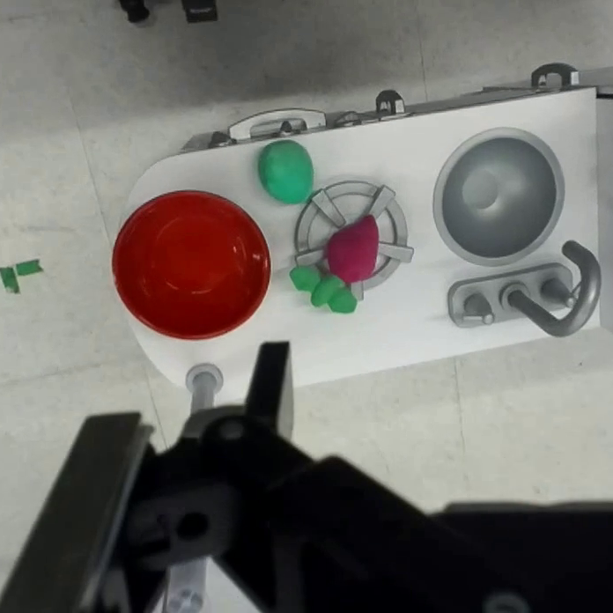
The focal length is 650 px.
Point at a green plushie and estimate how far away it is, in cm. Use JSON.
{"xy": [285, 169], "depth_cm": 70.8}
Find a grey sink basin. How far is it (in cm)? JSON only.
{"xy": [500, 184], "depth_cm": 79.8}
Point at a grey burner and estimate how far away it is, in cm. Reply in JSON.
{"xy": [351, 200], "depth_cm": 76.0}
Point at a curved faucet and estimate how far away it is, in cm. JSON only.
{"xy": [579, 299], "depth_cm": 79.5}
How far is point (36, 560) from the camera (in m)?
0.09
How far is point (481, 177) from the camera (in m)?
0.79
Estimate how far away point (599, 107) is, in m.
0.76
